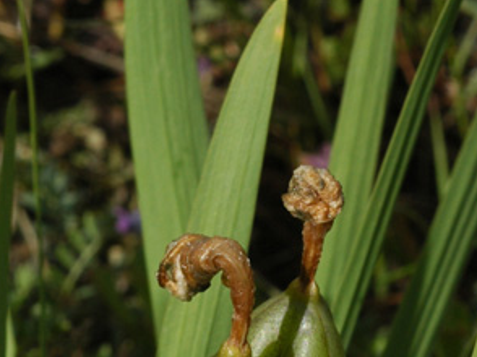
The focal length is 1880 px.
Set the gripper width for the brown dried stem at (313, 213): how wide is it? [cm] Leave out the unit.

0.7

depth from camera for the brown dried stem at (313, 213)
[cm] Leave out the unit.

25.2

